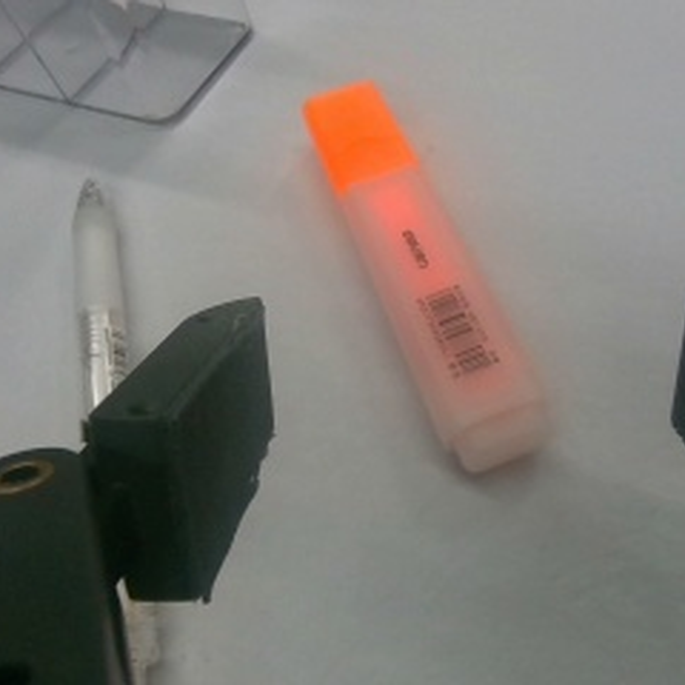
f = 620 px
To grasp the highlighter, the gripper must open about 2.4 centimeters.
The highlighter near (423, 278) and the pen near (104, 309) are 8.5 centimeters apart.
